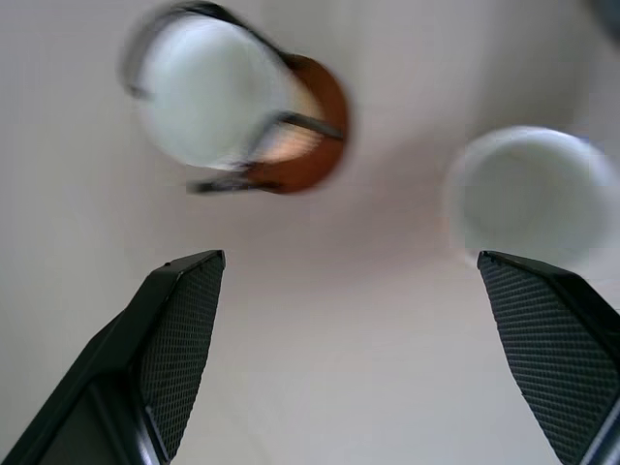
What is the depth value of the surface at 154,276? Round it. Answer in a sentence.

From the viewpoint of this photo, the surface at 154,276 is 3 in away.

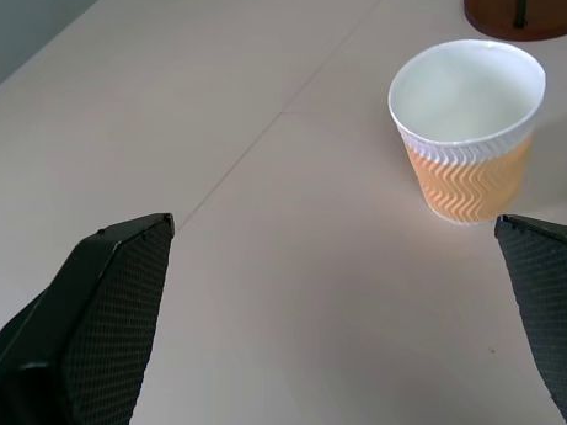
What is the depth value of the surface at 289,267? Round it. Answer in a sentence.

From the viewpoint of this photo, the surface at 289,267 is 12 in away.

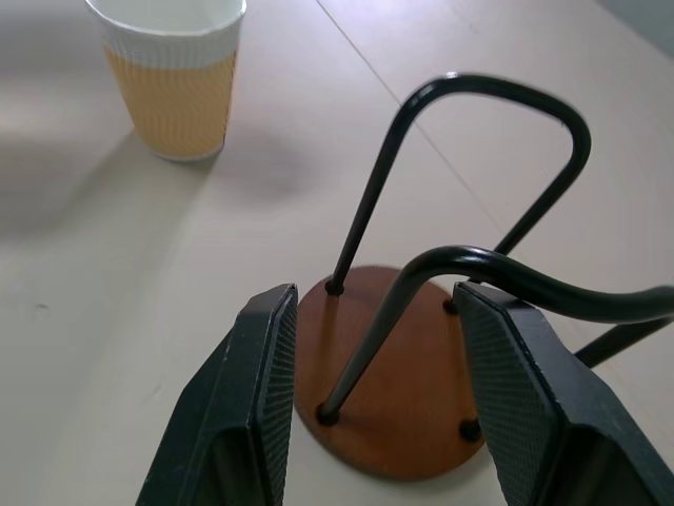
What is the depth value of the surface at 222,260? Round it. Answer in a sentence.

From the viewpoint of this photo, the surface at 222,260 is 9 in away.

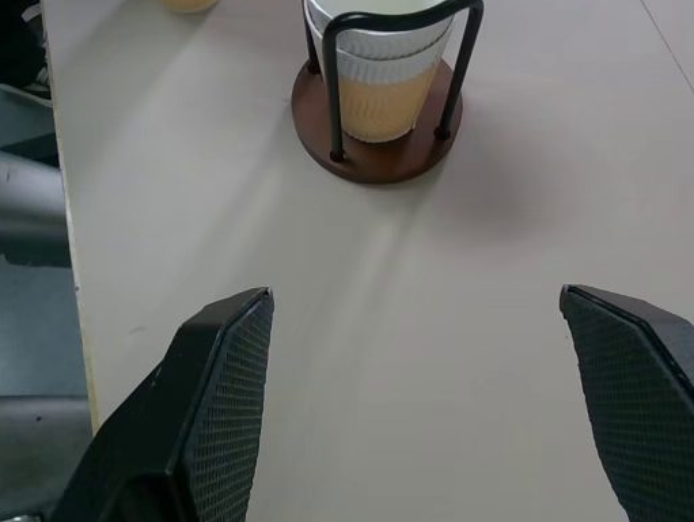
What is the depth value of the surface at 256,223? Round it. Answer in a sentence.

From the viewpoint of this photo, the surface at 256,223 is 13 in away.

